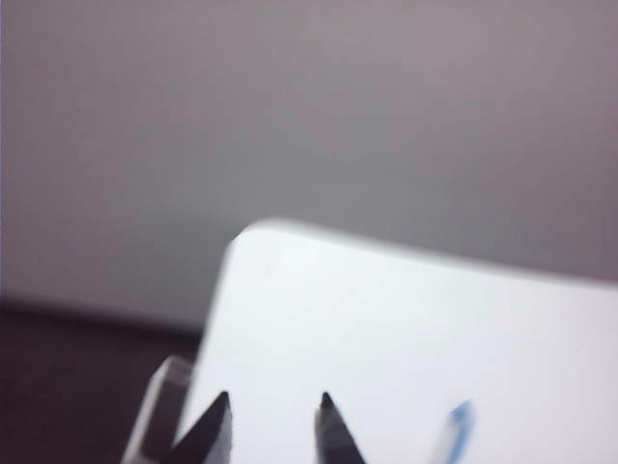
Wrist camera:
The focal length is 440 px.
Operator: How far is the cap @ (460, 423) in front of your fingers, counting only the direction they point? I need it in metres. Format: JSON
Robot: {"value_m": 0.151}
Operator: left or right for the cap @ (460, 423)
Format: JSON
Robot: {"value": "right"}
